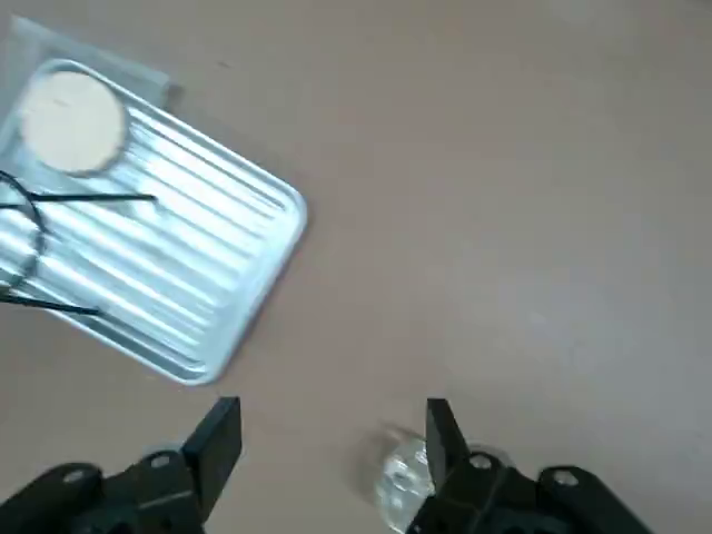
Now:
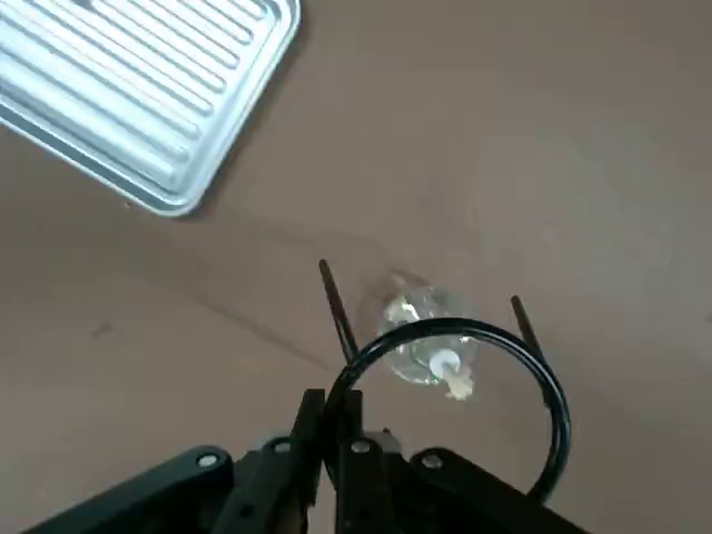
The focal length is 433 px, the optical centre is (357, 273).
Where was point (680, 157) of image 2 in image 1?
[632, 315]
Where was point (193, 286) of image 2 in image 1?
hidden
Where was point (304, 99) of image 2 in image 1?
[309, 280]
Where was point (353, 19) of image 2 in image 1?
[349, 216]
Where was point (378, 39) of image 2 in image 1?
[371, 230]
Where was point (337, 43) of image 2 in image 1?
[337, 235]
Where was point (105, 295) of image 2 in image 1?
[127, 454]
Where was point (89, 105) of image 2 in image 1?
[126, 290]
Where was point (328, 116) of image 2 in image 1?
[330, 293]
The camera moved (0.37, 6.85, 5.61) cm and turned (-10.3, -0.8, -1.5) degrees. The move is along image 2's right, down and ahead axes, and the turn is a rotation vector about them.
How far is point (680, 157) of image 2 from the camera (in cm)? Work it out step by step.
In image 1: (632, 315)
Lens distortion: small
Without the rotation = (632, 315) rotated by (10.3, 0.8, 1.5) degrees = (640, 244)
Disparity in y = 244 - 157 = 87 px
Pixels from centre = 244 - 273 = -29 px
Depth = (focal length * move down - pixels from centre * move ahead) / disparity = (433 * 6.85 - (-29) * 5.61) / 87 = (2966.05 - (-162.69)) / 87 = 3128.74 / 87 = 36.0 cm
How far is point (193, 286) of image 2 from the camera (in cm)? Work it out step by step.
In image 1: hidden, so can't triangulate
Depth by eye: about 35.9 cm
